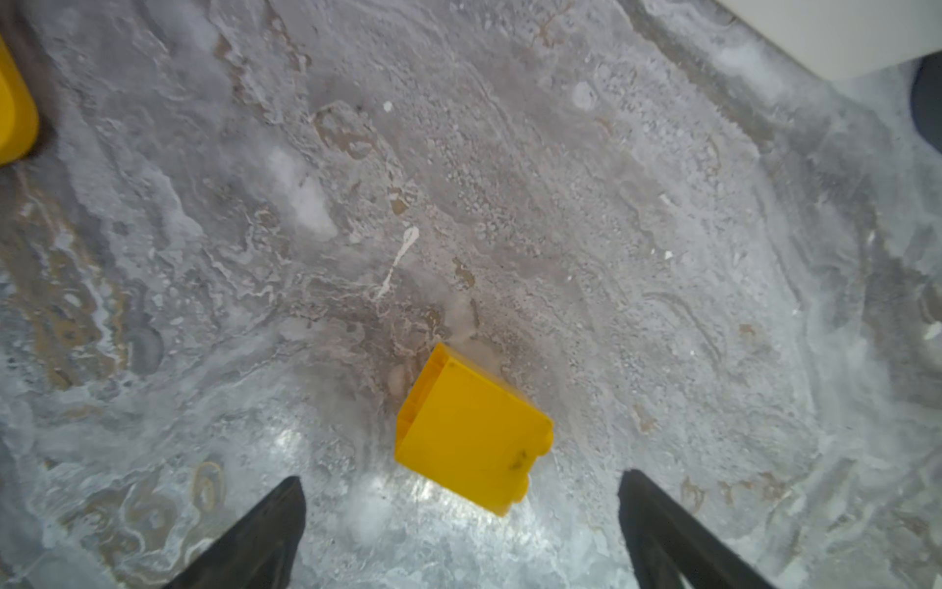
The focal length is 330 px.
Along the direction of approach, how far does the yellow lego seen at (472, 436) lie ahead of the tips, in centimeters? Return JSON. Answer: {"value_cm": 0.9}
